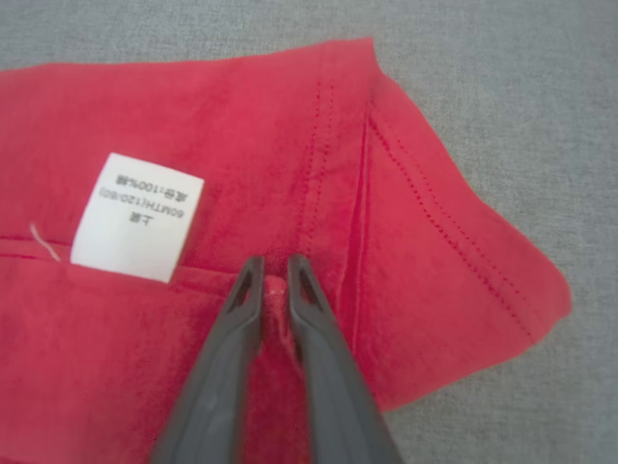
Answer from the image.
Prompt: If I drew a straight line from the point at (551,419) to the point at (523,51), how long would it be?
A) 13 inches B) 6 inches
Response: B

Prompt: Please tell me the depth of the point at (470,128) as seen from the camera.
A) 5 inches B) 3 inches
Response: A

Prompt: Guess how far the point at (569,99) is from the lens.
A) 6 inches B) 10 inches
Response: A

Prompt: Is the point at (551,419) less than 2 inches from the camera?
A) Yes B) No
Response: B

